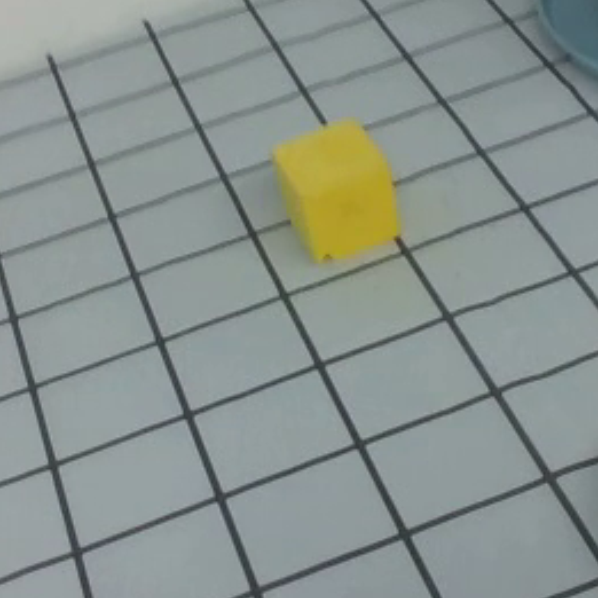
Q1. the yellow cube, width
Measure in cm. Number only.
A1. 3.8

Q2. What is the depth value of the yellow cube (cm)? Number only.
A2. 49.2

